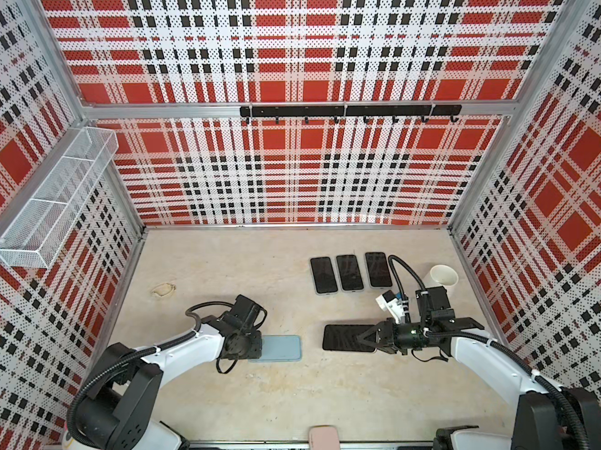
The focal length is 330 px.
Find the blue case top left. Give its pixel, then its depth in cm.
(325, 282), 107.1 cm
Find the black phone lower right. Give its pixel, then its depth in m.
(349, 268), 1.176 m
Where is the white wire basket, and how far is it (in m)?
(37, 230), 0.708 m
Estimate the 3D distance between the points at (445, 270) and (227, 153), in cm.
75.8
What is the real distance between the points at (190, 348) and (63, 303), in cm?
51.1
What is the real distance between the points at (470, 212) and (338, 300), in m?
0.583
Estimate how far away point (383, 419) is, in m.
0.823
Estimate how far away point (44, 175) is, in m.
0.752
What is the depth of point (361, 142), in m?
1.025
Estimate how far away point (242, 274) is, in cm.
110.9
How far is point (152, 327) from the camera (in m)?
0.987
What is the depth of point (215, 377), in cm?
89.0
